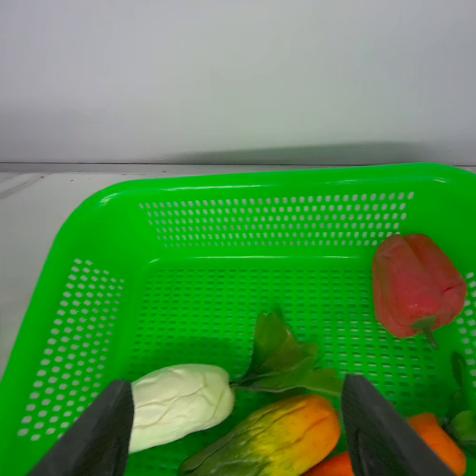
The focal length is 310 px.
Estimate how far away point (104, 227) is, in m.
0.30
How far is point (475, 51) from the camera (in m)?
0.25
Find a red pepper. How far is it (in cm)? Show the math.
Location: (415, 282)
Endpoints: (416, 234), (422, 318)
Apparent size = sqrt((422 - 416)**2 + (318 - 234)**2) = 84 px
Physical size ~ 7.1 cm
Distance from the camera = focal length * physical size / apparent size = 310 * 7.1 / 84 = 26.2 cm
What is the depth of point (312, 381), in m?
0.22
